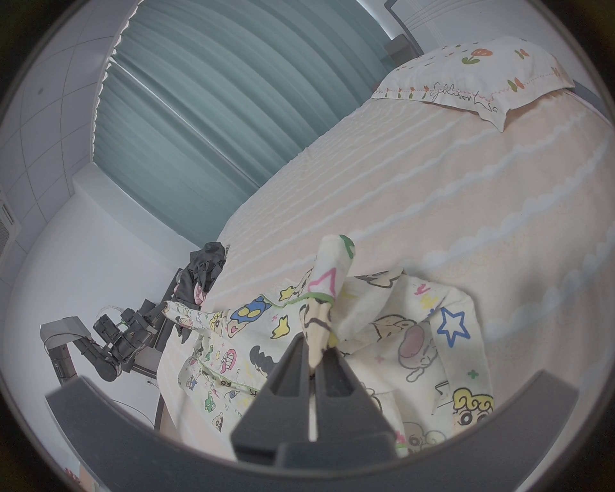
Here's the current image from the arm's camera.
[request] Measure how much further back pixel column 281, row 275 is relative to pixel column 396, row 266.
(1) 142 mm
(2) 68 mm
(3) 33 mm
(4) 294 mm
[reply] (1) 142 mm
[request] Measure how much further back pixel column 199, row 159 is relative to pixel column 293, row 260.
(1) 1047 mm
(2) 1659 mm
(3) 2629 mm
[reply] (1) 1047 mm
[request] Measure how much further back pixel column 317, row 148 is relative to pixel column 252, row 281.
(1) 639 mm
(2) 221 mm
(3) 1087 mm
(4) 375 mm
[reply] (4) 375 mm
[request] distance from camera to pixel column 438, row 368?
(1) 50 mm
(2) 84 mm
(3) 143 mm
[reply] (2) 84 mm
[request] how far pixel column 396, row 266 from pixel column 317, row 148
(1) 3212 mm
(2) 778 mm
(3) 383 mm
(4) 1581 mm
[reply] (2) 778 mm
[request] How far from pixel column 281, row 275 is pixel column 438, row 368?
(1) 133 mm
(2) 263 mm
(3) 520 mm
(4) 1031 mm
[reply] (2) 263 mm
